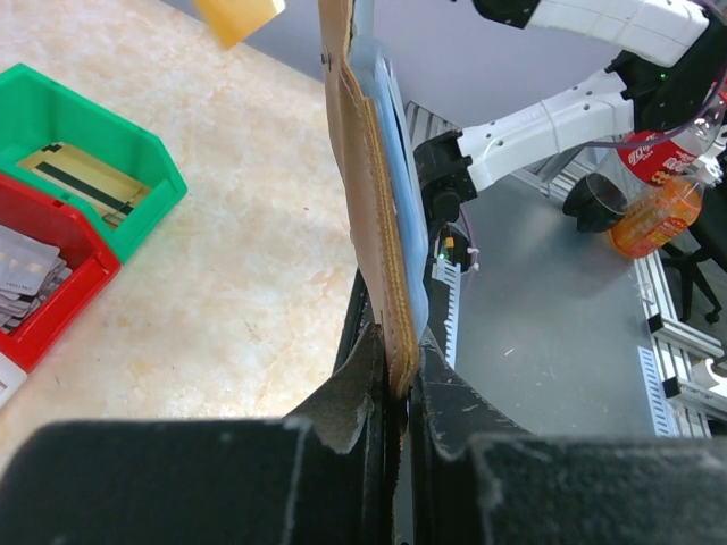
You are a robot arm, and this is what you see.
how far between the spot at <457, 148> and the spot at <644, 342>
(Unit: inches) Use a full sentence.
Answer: Taking depth into account, the spot at <457, 148> and the spot at <644, 342> are 19.4 inches apart.
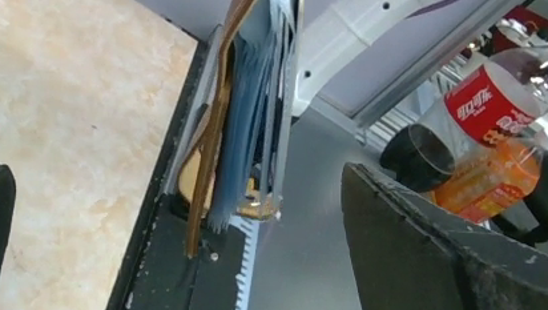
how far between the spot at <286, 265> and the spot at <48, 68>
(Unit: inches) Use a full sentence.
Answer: Taking depth into account, the spot at <286, 265> and the spot at <48, 68> are 14.6 inches apart.
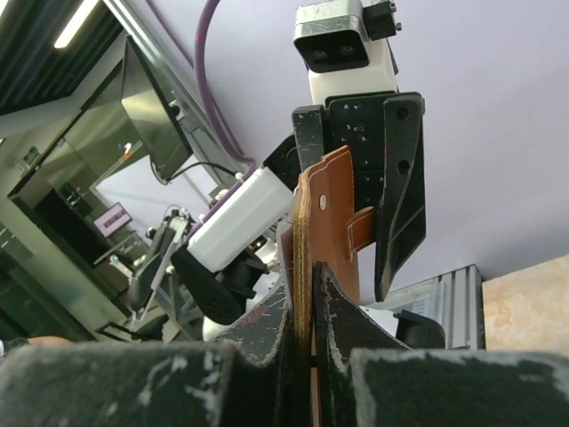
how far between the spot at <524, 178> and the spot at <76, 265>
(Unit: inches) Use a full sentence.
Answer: Taking depth into account, the spot at <524, 178> and the spot at <76, 265> are 196.0 inches apart.
